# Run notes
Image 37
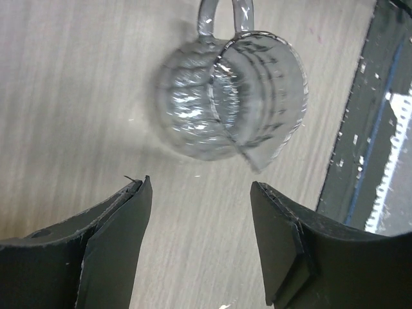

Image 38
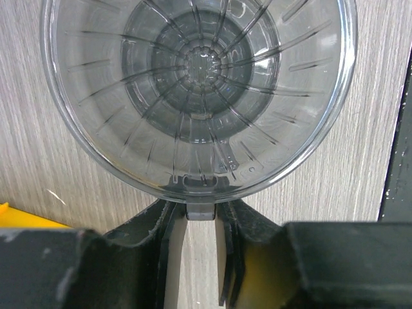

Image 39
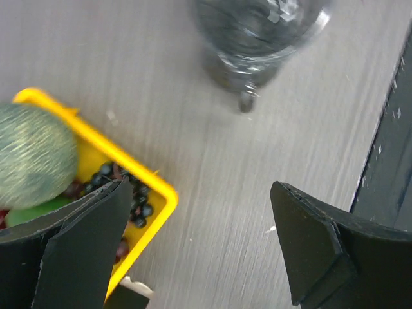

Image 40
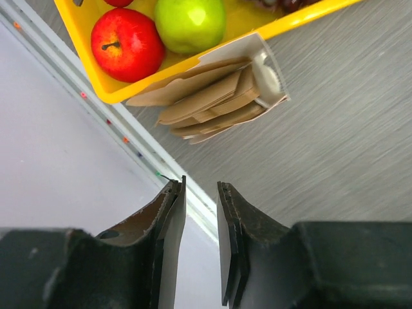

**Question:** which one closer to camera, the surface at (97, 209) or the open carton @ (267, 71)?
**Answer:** The open carton @ (267, 71).

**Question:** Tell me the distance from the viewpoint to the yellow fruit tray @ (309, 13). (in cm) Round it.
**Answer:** Roughly 22 cm.

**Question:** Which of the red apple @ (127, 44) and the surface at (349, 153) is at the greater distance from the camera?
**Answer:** The surface at (349, 153).

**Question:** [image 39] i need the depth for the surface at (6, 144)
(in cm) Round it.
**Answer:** Roughly 24 cm.

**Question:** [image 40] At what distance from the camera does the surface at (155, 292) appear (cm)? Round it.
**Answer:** Roughly 7 cm.

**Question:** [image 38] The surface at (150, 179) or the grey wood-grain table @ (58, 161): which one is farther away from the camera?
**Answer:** The grey wood-grain table @ (58, 161).

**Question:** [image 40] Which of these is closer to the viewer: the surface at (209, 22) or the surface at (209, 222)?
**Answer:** The surface at (209, 22).

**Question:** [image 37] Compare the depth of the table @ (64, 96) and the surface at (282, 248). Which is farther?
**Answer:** The table @ (64, 96).

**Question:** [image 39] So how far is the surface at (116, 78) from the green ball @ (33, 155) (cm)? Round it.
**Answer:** Roughly 17 cm.

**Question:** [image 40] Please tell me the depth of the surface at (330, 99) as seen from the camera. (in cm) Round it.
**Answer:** Roughly 29 cm.

